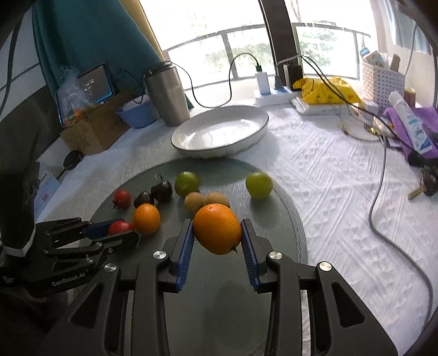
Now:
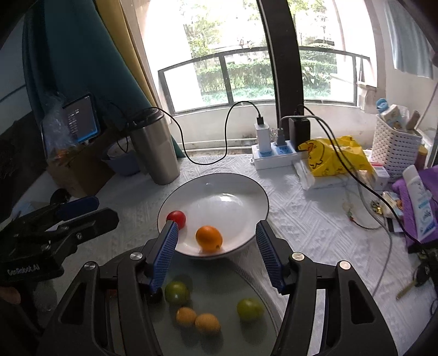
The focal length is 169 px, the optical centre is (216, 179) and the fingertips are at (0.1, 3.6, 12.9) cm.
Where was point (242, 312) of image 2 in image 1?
[251, 185]
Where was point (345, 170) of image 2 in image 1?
[335, 97]
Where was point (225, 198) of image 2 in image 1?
[230, 122]
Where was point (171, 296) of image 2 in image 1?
[180, 188]
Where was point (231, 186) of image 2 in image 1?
[235, 114]
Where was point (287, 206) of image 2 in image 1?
[285, 124]
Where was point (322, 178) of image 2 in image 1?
[316, 105]
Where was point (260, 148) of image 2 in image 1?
[260, 89]
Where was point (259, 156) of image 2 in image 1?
[260, 96]
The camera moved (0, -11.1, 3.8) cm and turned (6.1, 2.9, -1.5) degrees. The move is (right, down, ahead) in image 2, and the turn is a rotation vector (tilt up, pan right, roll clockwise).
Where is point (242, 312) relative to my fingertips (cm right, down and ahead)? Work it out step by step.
Same point in image 1: (251, 185)
Lens distortion: too large to triangulate
Estimated depth ≈ 13.1 cm
Right of the camera ≈ 2.7 cm
Down from the camera ≈ 13.6 cm
Offset = (right, down, depth) − fingertips = (2.7, 13.6, 13.1) − (0.1, 3.6, 12.9) = (2.6, 10.0, 0.2) cm
Is that point where the fingertips would close? no
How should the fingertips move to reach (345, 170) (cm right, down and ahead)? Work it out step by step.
Same point in image 1: (335, 97)
Lens distortion: too large to triangulate
Estimated depth ≈ 23.8 cm
Right of the camera ≈ 23.2 cm
Down from the camera ≈ -1.5 cm
Offset = (right, down, depth) − fingertips = (23.2, -1.5, 23.8) − (0.1, 3.6, 12.9) = (23.1, -5.1, 10.9) cm
Is that point where the fingertips would close? no
